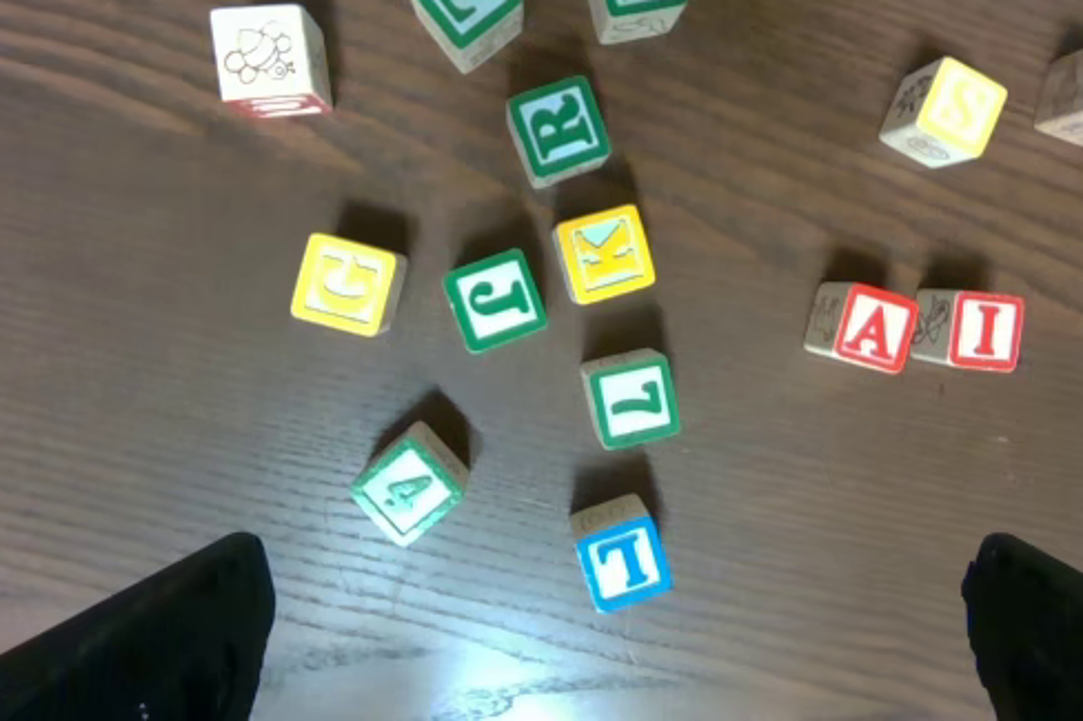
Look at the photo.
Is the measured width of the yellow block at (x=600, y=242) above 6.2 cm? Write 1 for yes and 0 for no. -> 0
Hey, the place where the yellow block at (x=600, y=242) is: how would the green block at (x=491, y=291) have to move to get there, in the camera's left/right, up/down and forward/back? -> Right: 3.8 cm / up: 1.8 cm / forward: 0.4 cm.
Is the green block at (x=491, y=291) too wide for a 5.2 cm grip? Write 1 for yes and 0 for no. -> 0
